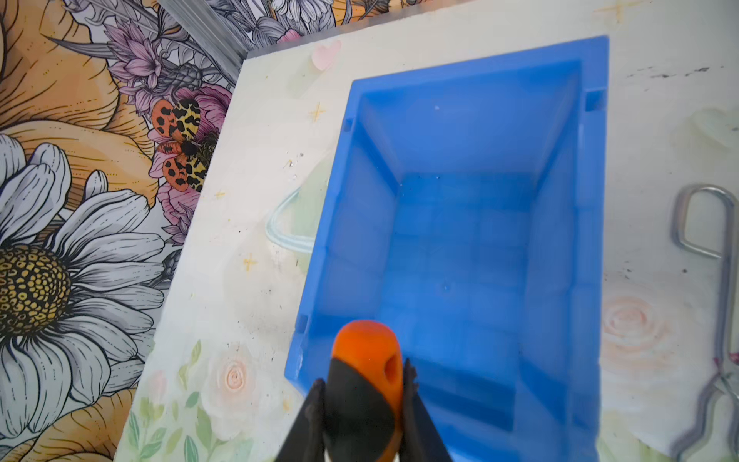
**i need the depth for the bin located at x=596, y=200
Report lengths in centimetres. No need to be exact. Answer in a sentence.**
The z-distance from the camera to the bin located at x=596, y=200 is 12 centimetres.

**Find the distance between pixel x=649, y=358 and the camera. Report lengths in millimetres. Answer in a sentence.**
The range from the camera to pixel x=649, y=358 is 177 millimetres.

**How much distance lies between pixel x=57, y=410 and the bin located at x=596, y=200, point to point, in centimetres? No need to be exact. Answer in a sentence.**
A string stretched from pixel x=57, y=410 to the bin located at x=596, y=200 would measure 62 centimetres.

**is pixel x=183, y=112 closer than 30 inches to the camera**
yes

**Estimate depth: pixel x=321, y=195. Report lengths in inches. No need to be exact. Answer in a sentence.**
Along the camera's viewing axis, pixel x=321, y=195 is 12 inches out.

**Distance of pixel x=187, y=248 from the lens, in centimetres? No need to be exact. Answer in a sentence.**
Looking through the camera, pixel x=187, y=248 is about 40 centimetres away.

